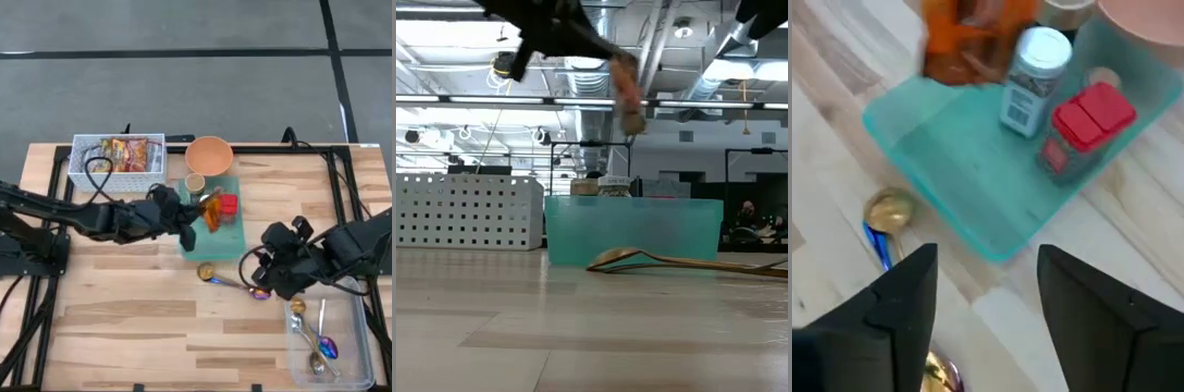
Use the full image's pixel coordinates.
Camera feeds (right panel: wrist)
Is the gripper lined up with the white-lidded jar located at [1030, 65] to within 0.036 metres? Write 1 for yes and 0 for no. 0
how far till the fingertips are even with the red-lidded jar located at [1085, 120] ~20.5 centimetres
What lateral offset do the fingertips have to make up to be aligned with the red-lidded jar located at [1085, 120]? 9.6 centimetres to the right
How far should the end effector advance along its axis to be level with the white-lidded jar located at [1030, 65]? ~21.3 centimetres
